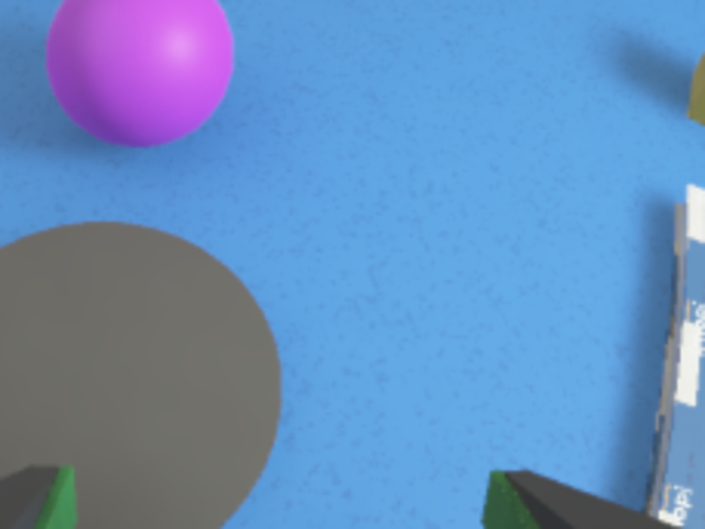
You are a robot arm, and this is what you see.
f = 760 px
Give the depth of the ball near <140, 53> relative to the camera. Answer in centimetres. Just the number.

18.8

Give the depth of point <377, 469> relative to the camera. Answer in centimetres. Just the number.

18.5

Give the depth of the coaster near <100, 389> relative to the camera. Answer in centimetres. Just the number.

18.1

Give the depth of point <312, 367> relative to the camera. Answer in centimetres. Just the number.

19.8

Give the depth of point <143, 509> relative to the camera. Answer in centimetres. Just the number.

16.6

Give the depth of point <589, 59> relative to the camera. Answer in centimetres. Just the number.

28.4

